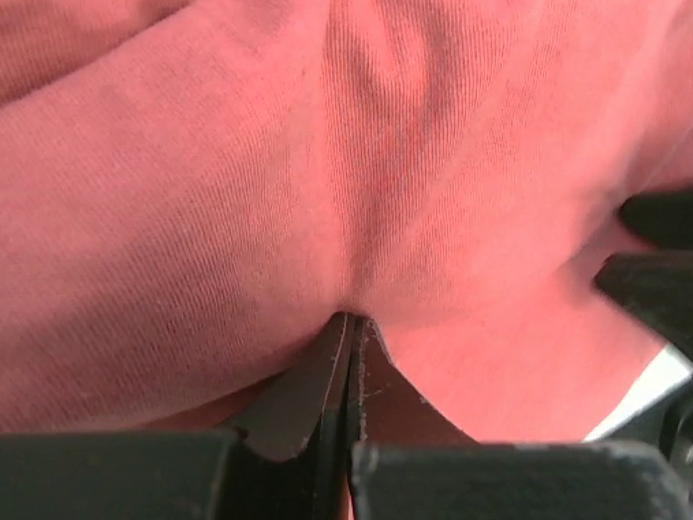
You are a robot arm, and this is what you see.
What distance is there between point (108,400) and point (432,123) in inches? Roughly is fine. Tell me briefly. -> I'd say 3 inches.
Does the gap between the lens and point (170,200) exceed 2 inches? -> Yep.
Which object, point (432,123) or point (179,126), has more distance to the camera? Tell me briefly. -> Point (432,123).
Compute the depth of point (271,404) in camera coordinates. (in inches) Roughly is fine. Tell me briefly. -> 3 inches or so.
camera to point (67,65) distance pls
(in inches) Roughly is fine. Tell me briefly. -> 4 inches or so.
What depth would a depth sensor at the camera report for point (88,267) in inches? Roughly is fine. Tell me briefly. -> 4 inches from the camera.
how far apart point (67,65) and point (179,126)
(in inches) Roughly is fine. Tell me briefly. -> It comes to 1 inch.
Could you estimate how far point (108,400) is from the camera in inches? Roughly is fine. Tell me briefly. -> It's about 4 inches away.
